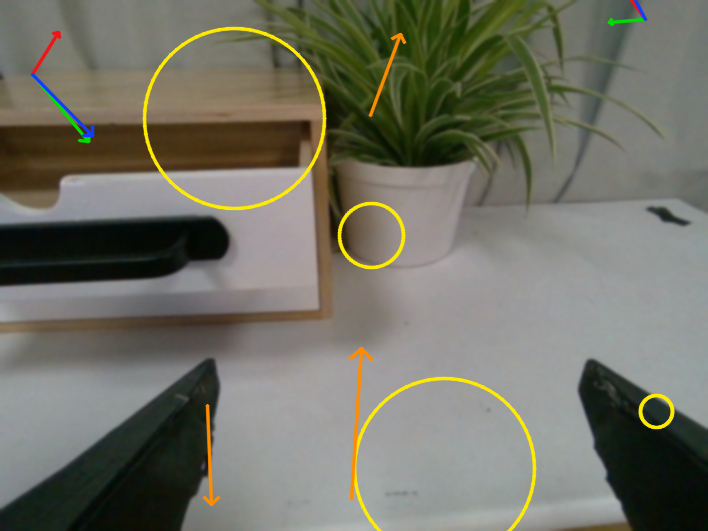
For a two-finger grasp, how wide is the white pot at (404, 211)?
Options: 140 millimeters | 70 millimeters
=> 140 millimeters
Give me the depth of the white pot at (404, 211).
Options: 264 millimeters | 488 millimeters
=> 488 millimeters
